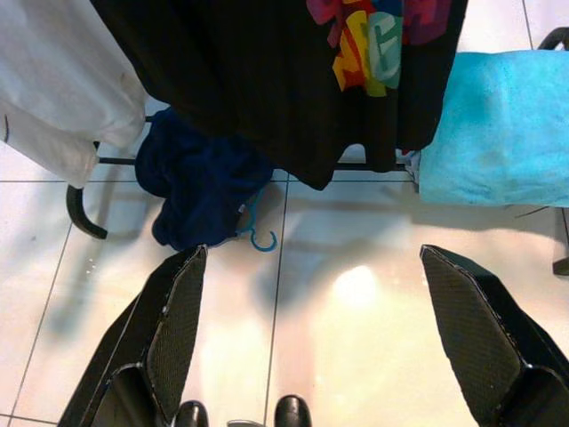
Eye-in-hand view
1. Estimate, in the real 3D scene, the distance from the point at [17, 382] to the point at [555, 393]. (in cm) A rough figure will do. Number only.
105
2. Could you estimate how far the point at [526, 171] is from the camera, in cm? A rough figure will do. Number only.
57
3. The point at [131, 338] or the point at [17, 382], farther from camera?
point at [17, 382]
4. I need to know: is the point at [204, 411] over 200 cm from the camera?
No
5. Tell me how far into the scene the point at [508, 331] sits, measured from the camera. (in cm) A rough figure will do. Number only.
7
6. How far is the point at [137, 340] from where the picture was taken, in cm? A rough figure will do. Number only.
7
